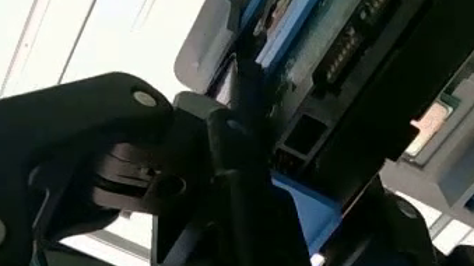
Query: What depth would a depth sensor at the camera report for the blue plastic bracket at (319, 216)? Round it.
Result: approx. 12 cm
